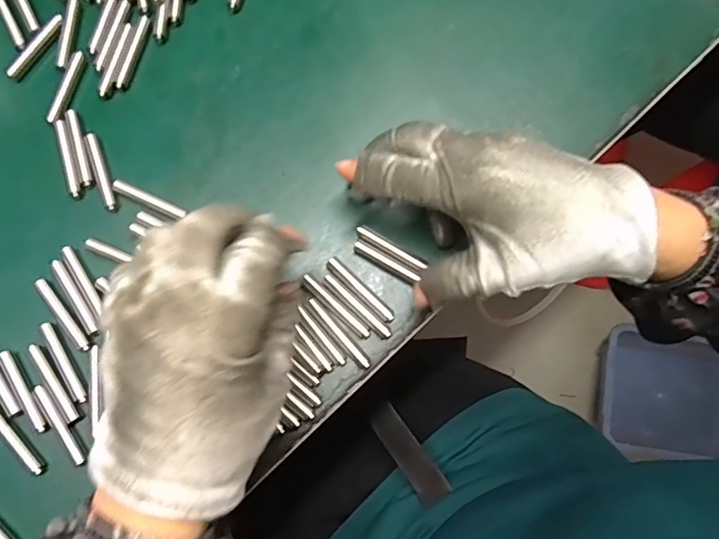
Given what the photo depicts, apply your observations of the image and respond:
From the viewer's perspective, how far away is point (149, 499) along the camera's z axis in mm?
184

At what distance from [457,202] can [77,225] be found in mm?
220

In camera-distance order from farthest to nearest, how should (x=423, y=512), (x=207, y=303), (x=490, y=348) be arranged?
(x=490, y=348) > (x=423, y=512) > (x=207, y=303)

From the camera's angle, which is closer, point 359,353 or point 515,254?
point 515,254

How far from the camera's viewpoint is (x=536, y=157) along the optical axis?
23.2cm

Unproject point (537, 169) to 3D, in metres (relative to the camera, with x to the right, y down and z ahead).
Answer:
(0.079, -0.044, 0.227)

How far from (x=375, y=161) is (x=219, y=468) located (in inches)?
6.16

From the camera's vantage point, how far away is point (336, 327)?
28.1 cm

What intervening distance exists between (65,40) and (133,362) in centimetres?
23.6

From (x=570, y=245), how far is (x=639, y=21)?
0.211 m

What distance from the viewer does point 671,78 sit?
0.322 metres

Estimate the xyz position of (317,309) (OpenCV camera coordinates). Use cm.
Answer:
(-2.3, 2.3, 28.1)

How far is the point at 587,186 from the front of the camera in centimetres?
22.1

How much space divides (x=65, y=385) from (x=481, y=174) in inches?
9.54

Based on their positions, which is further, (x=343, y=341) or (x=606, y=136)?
(x=606, y=136)

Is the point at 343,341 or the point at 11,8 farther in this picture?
the point at 11,8

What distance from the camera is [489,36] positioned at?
1.067 ft

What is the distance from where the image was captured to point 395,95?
313 mm

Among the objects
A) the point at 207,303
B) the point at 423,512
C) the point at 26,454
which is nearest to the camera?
the point at 207,303

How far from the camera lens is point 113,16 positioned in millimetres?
325

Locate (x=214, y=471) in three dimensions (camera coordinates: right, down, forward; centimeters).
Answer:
(-5.5, 7.7, 19.1)

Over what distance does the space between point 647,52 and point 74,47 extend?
0.362 meters

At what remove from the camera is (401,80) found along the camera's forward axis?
31.5 centimetres
